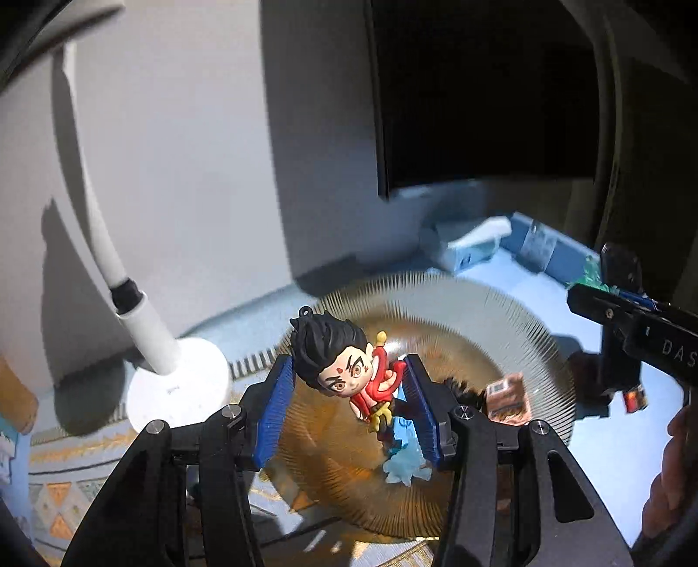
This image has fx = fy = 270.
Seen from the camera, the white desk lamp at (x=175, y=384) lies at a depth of 0.257 m.
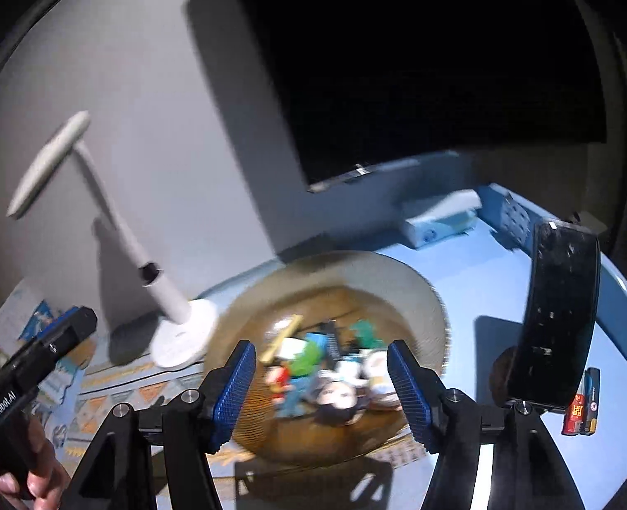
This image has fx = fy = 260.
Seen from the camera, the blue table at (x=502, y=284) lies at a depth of 0.294 m.
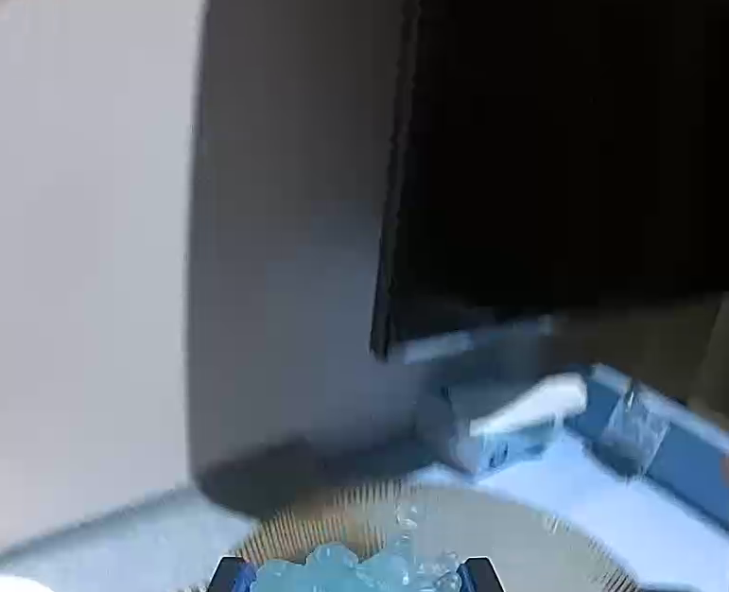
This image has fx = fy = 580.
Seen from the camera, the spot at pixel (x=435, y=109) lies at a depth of 0.327 m.
